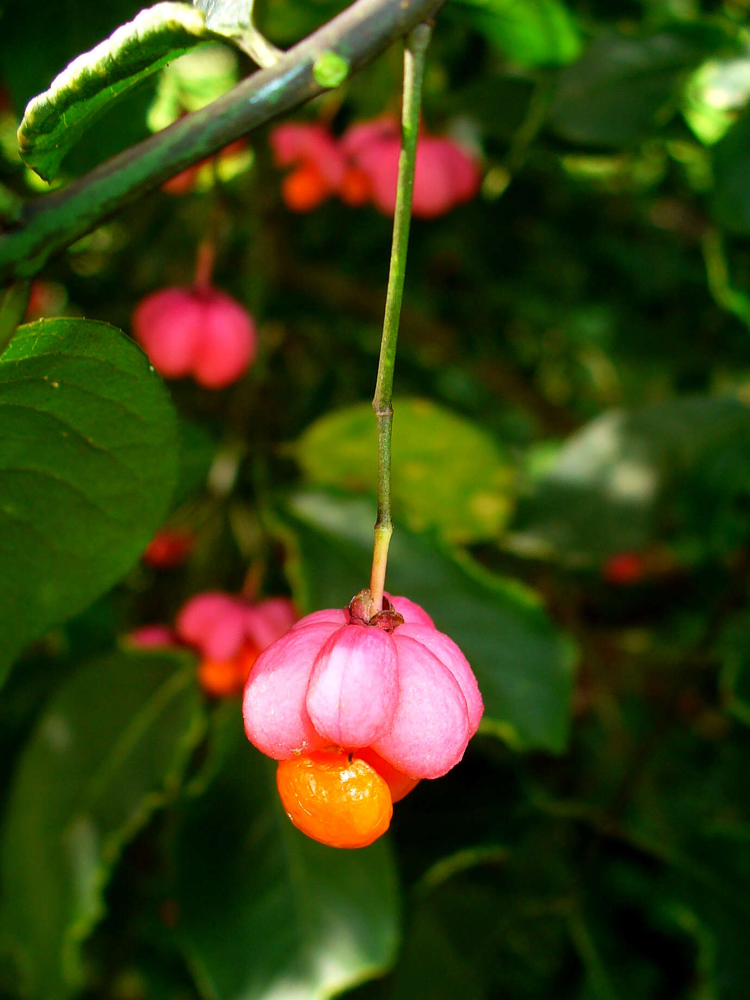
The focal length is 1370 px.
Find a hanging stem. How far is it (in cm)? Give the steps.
Pixel: (394, 304)
Endpoints: (374, 608), (422, 24)
Apparent size = sqrt((422 - 374)^2 + (608 - 24)^2) = 586 px
Actual size: about 2.9 cm
Distance from the camera = focal length * actual size / apparent size = 1370 * 2.9 / 586 = 6.8 cm
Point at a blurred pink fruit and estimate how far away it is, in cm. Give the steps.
Pixel: (430, 170)
Endpoints: (341, 140), (476, 192)
Apparent size = sqrt((476 - 341)^2 + (192 - 140)^2) = 145 px
Actual size: about 1.4 cm
Distance from the camera = focal length * actual size / apparent size = 1370 * 1.4 / 145 = 13.2 cm
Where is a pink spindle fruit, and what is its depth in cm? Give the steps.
Pixel: (365, 689)
Endpoints: (247, 683), (481, 699)
Apparent size = sqrt((481 - 247)^2 + (699 - 683)^2) = 235 px
Actual size: about 1.2 cm
Distance from the camera = focal length * actual size / apparent size = 1370 * 1.2 / 235 = 7.0 cm
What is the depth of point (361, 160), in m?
0.134
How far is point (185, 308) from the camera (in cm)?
12.2
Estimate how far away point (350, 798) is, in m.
0.072
